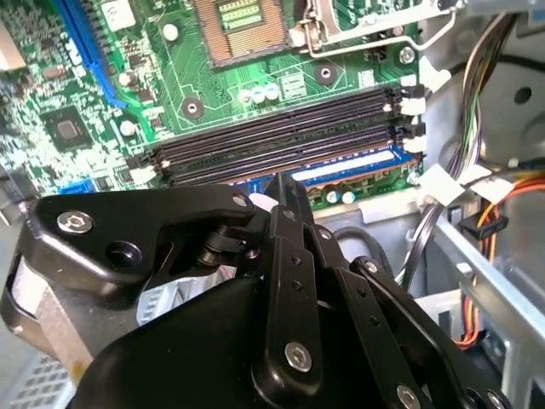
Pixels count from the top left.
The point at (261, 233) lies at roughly 4.5 in from the camera.
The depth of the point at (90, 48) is 6.4 in.
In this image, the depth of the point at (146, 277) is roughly 2.7 in.
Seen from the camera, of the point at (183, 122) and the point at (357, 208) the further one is the point at (357, 208).
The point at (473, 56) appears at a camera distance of 6.9 in.
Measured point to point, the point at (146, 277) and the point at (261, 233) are 2.1 in apart.
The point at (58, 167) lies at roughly 7.8 in from the camera.
